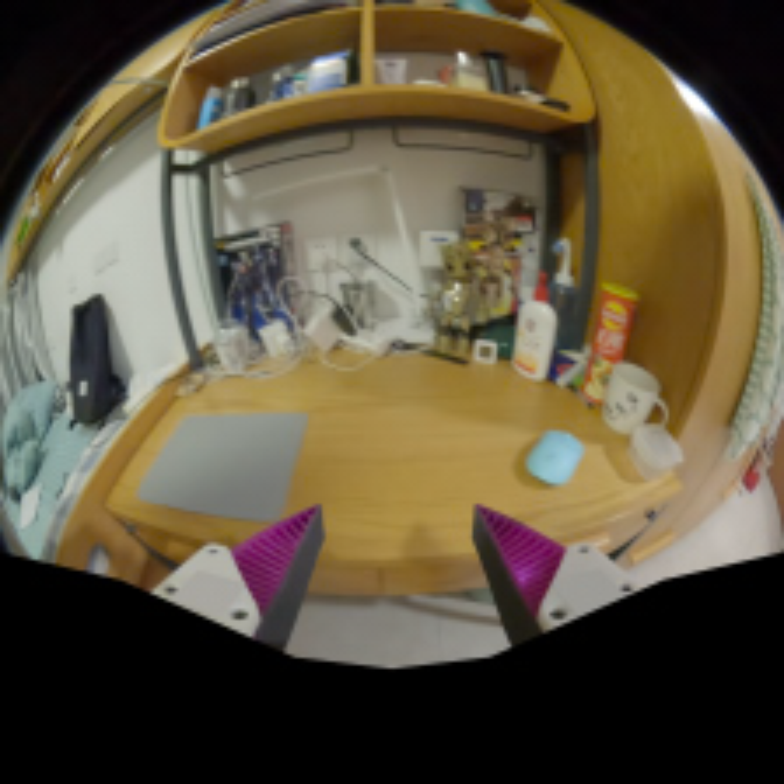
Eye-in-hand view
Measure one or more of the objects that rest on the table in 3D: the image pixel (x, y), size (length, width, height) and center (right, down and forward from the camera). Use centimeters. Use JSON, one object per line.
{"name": "light blue object", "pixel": [554, 456], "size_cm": [9.3, 6.4, 3.4], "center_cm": [21.5, 8.9, 35.6]}

